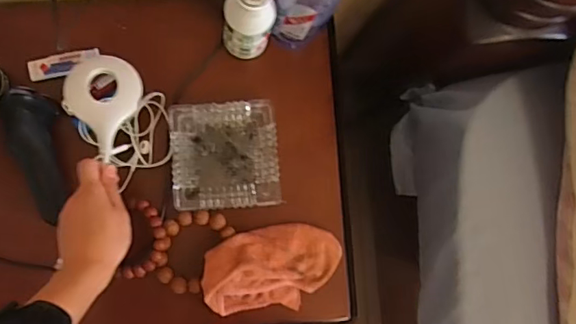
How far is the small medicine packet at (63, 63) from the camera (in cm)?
59.6
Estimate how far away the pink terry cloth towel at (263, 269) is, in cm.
57.4
